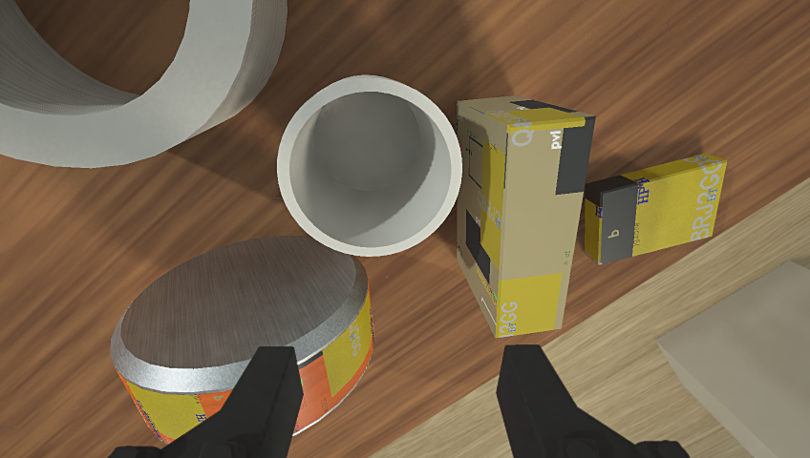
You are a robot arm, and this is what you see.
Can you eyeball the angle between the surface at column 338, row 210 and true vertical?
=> around 2 deg
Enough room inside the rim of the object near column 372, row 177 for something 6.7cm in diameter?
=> no
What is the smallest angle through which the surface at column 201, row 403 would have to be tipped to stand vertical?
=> around 88 deg
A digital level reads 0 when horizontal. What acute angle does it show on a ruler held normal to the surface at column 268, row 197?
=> around 90 deg
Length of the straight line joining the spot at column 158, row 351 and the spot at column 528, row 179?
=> around 11.8cm
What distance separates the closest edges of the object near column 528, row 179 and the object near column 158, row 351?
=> around 4.5cm
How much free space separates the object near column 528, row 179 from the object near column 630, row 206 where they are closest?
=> around 3.8cm
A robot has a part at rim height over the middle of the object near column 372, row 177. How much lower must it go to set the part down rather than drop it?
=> around 5.0cm
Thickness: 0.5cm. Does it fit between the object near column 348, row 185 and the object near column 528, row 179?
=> yes
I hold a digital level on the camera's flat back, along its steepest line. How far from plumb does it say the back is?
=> around 63 deg
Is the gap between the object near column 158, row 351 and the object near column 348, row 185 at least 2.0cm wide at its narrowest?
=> no
